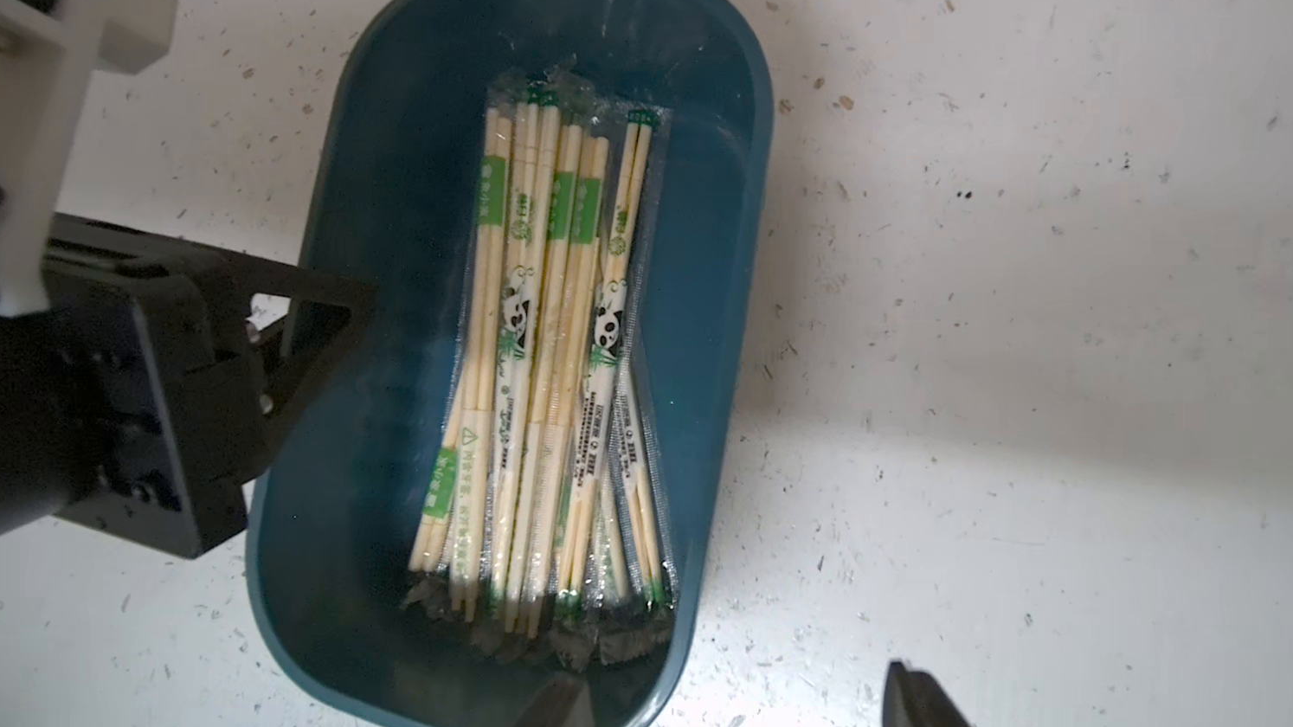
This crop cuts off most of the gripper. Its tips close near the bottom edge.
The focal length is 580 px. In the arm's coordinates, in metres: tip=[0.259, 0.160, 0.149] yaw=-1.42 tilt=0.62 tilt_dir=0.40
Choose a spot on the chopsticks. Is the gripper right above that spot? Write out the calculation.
Chopsticks: at (549, 345)
Where the gripper would land: (788, 575)
Offset right in the picture ≈ -0.102 m
Offset up in the picture ≈ 0.087 m
Picture right, in the arm's axes = (cos(yaw), sin(yaw)) = (cos(-1.42), sin(-1.42)) = (0.150, -0.989)
Picture up, in the arm's axes = (-sin(yaw), cos(yaw)) = (0.989, 0.150)
Move = offset right × picture right + offset up × picture up = -0.102 × (0.150, -0.989) + 0.087 × (0.989, 0.150) = (0.071, 0.114) m
New position = tip + move = (0.259, 0.160) + (0.071, 0.114) = (0.330, 0.274) m
Length of the move = √(0.071² + 0.114²) = 0.134 m
Lined up (within 0.02 m)? 0.134 ≥ 0.02, so no
